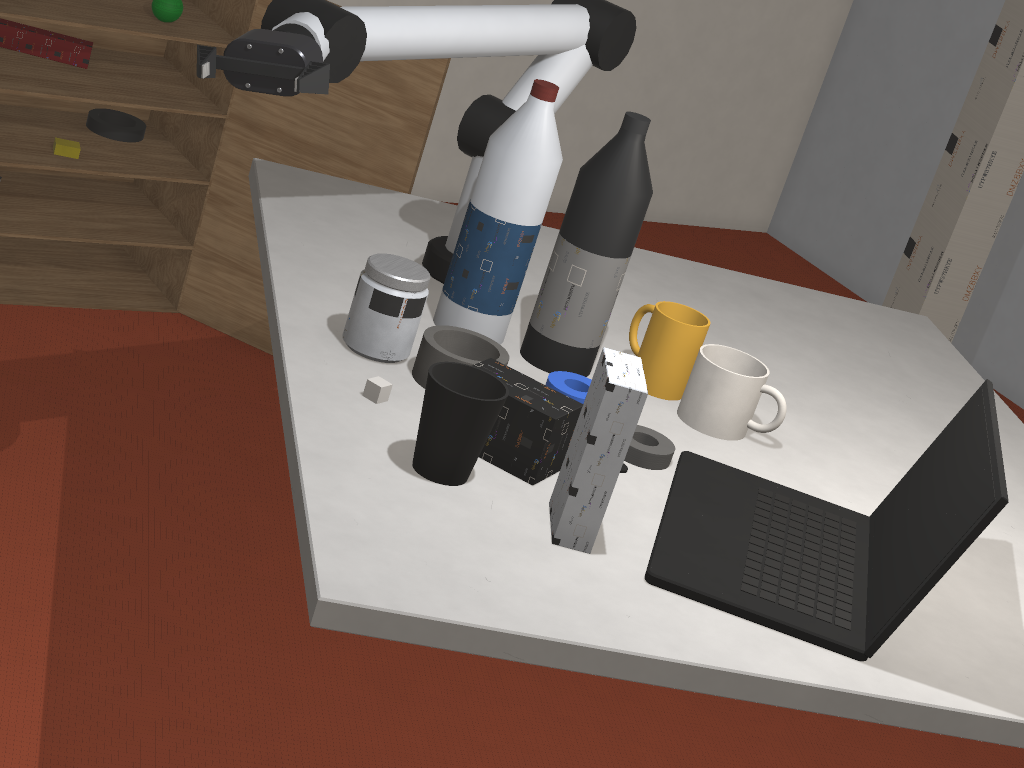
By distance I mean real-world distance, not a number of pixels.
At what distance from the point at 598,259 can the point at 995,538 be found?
1.815ft

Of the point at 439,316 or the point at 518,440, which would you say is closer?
the point at 518,440

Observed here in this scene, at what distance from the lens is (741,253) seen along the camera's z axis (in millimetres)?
5291

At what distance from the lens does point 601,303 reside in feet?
7.36

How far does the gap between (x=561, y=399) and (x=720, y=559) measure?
0.23 meters

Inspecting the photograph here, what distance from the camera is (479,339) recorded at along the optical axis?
2.17 metres

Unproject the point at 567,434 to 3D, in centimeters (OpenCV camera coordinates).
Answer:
(5.7, 5.2, 199.5)

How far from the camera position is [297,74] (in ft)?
6.54

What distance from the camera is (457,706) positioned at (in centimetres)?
278.0

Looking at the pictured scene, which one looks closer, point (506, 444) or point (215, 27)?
point (506, 444)

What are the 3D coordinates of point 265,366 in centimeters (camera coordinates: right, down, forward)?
(-46.3, -3.3, 365.6)

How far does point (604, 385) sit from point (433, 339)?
35.3cm

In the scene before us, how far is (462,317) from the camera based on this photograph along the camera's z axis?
7.443 feet

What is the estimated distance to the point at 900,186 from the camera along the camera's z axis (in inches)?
202.59

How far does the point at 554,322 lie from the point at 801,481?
0.34 metres

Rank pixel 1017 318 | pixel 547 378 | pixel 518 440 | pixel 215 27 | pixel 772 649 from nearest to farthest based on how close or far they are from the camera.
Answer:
pixel 772 649, pixel 518 440, pixel 547 378, pixel 215 27, pixel 1017 318

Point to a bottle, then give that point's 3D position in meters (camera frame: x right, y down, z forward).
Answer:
(591, 254), at (0.090, -0.147, 2.212)

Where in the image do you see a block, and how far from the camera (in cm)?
[377, 390], 203.7 cm

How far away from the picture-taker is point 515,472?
1.98 metres
